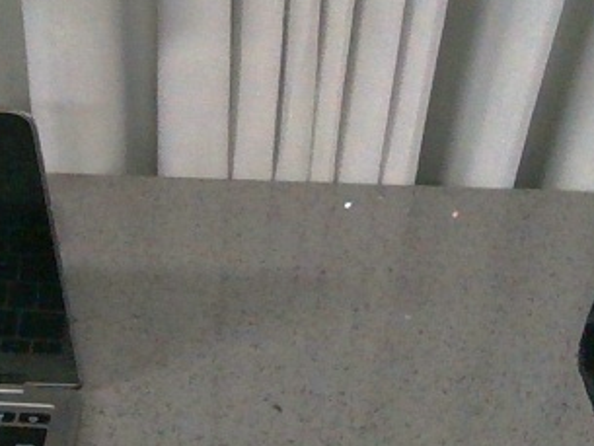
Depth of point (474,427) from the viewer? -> Roughly 0.454 metres
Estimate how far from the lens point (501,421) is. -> Roughly 0.460 metres
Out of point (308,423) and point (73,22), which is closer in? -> Point (308,423)
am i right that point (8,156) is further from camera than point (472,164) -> Nope
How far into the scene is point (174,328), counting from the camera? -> Roughly 0.492 metres
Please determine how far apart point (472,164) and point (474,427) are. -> Roughly 0.263 metres
